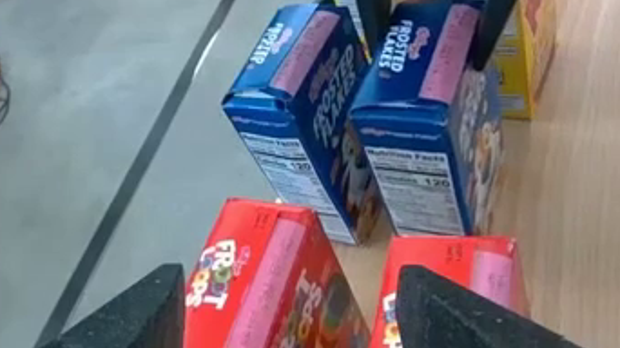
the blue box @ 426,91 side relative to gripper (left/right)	right
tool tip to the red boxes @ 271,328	10 centimetres
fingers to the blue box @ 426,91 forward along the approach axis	13 centimetres
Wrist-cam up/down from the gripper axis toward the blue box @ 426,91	up
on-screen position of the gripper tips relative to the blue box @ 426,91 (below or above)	below
